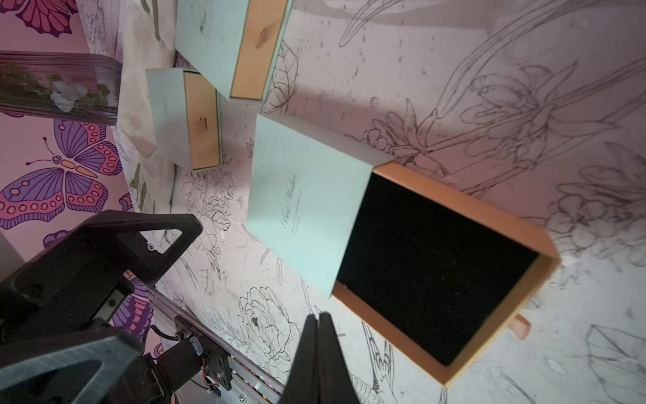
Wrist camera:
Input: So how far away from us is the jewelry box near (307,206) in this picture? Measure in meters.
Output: 0.147
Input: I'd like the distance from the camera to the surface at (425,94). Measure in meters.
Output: 0.125
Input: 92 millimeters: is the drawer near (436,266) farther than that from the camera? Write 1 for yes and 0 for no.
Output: 1
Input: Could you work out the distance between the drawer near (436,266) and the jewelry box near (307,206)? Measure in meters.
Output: 0.080
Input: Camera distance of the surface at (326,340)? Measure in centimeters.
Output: 7.7
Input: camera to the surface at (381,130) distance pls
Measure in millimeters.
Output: 144
